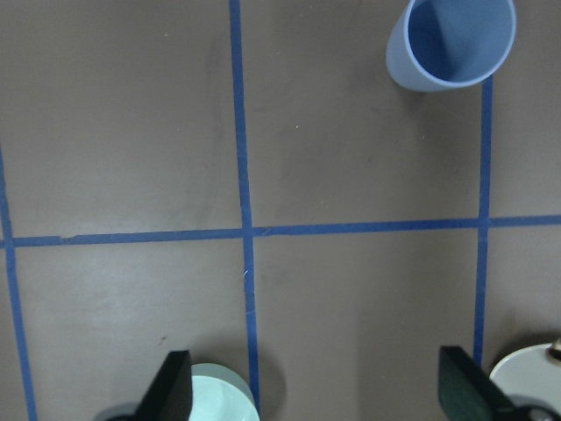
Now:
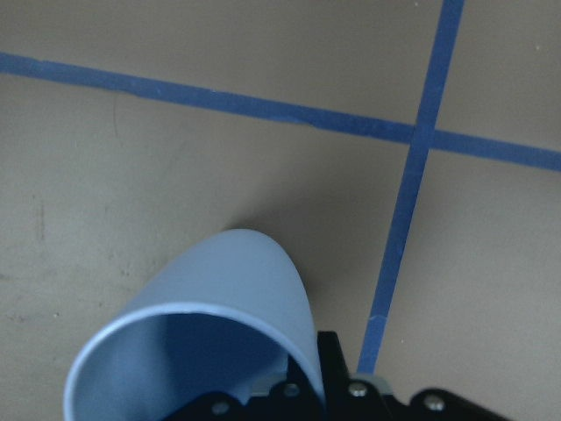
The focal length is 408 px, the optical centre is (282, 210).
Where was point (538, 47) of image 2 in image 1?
out of view
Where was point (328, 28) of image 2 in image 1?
out of view
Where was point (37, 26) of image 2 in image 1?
out of view
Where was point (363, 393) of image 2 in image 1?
on the gripper
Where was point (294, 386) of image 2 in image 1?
on the gripper
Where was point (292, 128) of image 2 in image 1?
out of view
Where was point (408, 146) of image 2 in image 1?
out of view
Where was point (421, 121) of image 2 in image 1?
out of view
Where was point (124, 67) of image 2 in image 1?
out of view
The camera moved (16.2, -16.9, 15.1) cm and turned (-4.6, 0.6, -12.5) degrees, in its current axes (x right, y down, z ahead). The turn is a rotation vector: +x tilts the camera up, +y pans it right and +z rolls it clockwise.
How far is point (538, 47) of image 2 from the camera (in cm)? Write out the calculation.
Match in image 1: out of view, so can't triangulate
Estimated depth: about 19.3 cm
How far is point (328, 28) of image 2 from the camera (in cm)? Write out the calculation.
Match in image 1: out of view, so can't triangulate
Estimated depth: about 19.5 cm
